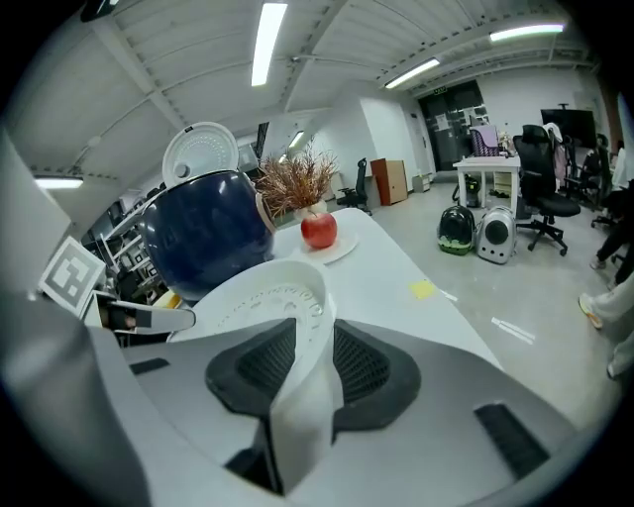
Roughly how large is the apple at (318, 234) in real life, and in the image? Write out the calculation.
True size ≈ 7.1 cm
Opposite edges: (318, 213), (318, 248)
Apparent size = 248 - 213 = 35 px
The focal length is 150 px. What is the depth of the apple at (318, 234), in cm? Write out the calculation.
Distance from the camera = focal length × true size / apparent size = 150 × 7.1 / 35 = 30.4 cm
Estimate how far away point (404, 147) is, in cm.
280.1
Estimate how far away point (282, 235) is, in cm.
50.1
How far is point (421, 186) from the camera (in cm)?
300.1
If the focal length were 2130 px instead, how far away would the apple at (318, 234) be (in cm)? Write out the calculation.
Distance from the camera = focal length × true size / apparent size = 2130 × 7.1 / 35 = 432.1 cm
